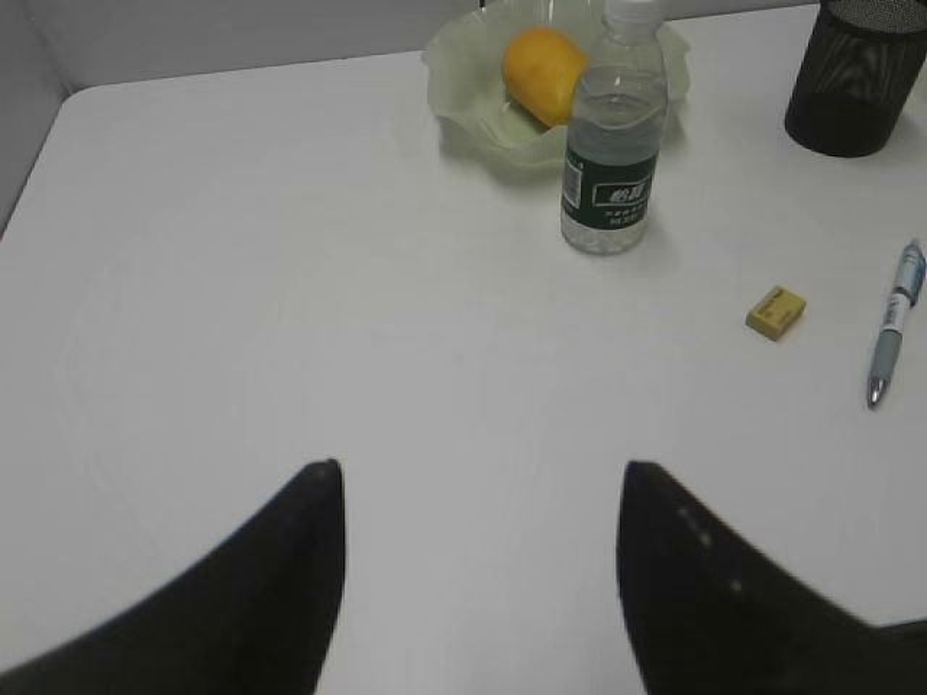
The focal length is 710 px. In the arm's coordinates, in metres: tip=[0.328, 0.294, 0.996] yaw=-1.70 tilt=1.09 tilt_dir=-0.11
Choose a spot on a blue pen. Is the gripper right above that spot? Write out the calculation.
Blue pen: at (908, 278)
Spot straight below the gripper: below the image
Offset right in the image ≈ 0.269 m
Offset up in the image ≈ 0.270 m
Image right, in the arm's axes = (cos(yaw), sin(yaw)) = (cos(-1.70), sin(-1.70)) = (-0.129, -0.992)
Image up, in the arm's axes = (-sin(yaw), cos(yaw)) = (0.992, -0.129)
Move = offset right · image right + offset up · image up = 0.269 · (-0.129, -0.992) + 0.270 · (0.992, -0.129) = (0.233, -0.302) m
Target = tip + move = (0.328, 0.294) + (0.233, -0.302) = (0.561, -0.008) m
Length of the move = √(0.233² + (-0.302)²) = 0.381 m
Lined up (within 0.02 m)? 0.381 ≥ 0.02, so no
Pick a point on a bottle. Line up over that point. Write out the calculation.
Bottle: at (619, 100)
Spot straight below the gripper: below the image
Offset right in the image ≈ 0.081 m
Offset up in the image ≈ 0.317 m
Image right, in the arm's axes = (cos(yaw), sin(yaw)) = (cos(-1.70), sin(-1.70)) = (-0.129, -0.992)
Image up, in the arm's axes = (-sin(yaw), cos(yaw)) = (0.992, -0.129)
Move = offset right · image right + offset up · image up = 0.081 · (-0.129, -0.992) + 0.317 · (0.992, -0.129) = (0.304, -0.121) m
Target = tip + move = (0.328, 0.294) + (0.304, -0.121) = (0.632, 0.173) m
Length of the move = √(0.304² + (-0.121)²) = 0.327 m
Lined up before moving (within 0.02 m)? 0.327 ≥ 0.02, so no
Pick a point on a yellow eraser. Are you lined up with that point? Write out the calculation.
Yellow eraser: at (779, 307)
Spot straight below the gripper: below the image
Offset right in the image ≈ 0.185 m
Offset up in the image ≈ 0.248 m
Image right, in the arm's axes = (cos(yaw), sin(yaw)) = (cos(-1.70), sin(-1.70)) = (-0.129, -0.992)
Image up, in the arm's axes = (-sin(yaw), cos(yaw)) = (0.992, -0.129)
Move = offset right · image right + offset up · image up = 0.185 · (-0.129, -0.992) + 0.248 · (0.992, -0.129) = (0.222, -0.216) m
Target = tip + move = (0.328, 0.294) + (0.222, -0.216) = (0.550, 0.078) m
Length of the move = √(0.222² + (-0.216)²) = 0.310 m
Lined up (within 0.02 m)? 0.310 ≥ 0.02, so no
